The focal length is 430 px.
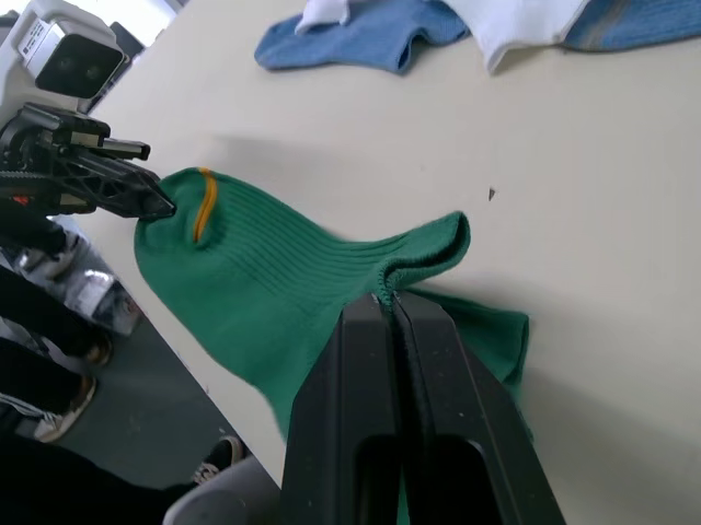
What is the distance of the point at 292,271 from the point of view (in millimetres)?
218

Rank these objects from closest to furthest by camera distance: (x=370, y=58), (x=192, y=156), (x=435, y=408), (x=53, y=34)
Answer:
(x=435, y=408), (x=53, y=34), (x=370, y=58), (x=192, y=156)

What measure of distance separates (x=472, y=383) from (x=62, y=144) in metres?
0.269

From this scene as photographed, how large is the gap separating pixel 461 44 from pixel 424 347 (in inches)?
10.09

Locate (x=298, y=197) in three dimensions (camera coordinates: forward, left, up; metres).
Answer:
(0.279, 0.034, 0.040)

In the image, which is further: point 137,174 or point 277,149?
point 277,149

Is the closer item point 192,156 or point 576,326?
point 576,326

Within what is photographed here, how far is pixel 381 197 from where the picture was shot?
0.239m

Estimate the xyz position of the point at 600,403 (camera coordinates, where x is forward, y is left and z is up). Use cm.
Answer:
(14.2, -8.4, -4.8)

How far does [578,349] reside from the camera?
5.98 inches

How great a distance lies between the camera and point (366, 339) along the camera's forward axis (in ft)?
0.229

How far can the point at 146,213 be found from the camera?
0.801 ft

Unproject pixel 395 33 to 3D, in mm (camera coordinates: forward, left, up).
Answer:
(299, -32, 158)

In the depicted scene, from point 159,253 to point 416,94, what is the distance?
0.604ft

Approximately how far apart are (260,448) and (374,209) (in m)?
0.133

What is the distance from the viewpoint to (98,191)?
0.240 metres

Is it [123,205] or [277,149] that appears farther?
[277,149]

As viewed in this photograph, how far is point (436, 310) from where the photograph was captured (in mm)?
79

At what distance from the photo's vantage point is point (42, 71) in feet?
0.760

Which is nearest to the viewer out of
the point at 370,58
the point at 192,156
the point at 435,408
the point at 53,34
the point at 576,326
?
the point at 435,408

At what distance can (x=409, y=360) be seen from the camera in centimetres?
6.8

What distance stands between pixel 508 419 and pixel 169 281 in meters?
0.221

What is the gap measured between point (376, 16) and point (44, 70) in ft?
0.735
